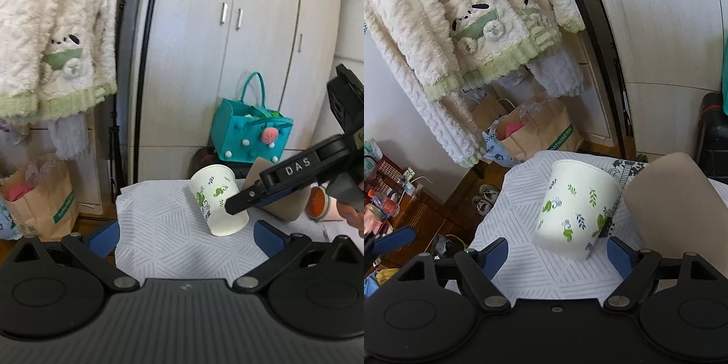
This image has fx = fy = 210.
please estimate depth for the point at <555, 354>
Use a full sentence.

The depth of the point at <555, 354> is 3.6 cm.

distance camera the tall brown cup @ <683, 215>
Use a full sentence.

The range from the camera to the tall brown cup @ <683, 215> is 11.9 cm.

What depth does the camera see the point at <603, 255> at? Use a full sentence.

The depth of the point at <603, 255> is 18.6 cm.

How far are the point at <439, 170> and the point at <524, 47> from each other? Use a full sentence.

The actual distance between the point at <439, 170> and the point at <524, 47> is close to 108.2 cm.

